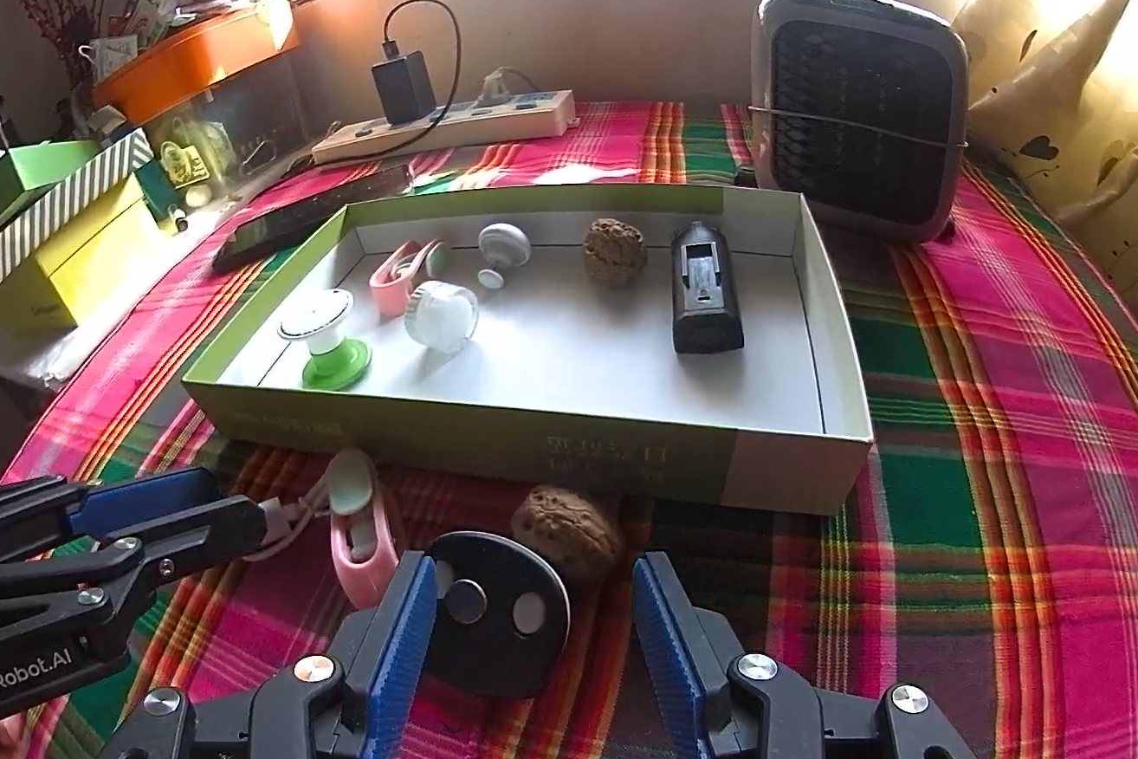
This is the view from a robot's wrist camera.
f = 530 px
the pink clip at x=405, y=270 or the white power strip nearer to camera Answer: the pink clip
Determine the physical width of the walnut at x=612, y=250. A rough figure will do. Answer: 3 centimeters
